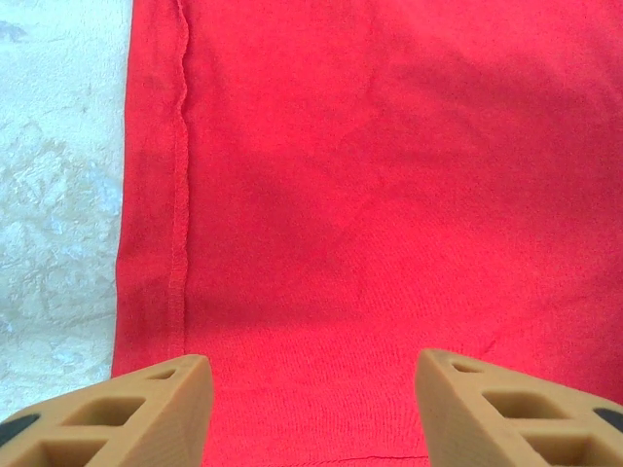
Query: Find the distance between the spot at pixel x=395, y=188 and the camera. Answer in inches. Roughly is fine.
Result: Its depth is about 8 inches.
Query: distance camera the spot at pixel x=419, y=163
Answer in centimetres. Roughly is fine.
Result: The spot at pixel x=419, y=163 sits about 20 centimetres away.
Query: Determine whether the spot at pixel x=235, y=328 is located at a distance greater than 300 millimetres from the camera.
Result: No.
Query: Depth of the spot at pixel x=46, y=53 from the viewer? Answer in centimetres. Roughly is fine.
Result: Roughly 19 centimetres.
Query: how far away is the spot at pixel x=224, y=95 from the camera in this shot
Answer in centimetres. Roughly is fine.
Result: Its depth is about 19 centimetres.
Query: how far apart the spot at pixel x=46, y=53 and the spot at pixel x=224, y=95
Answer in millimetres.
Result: Estimated: 91 millimetres.
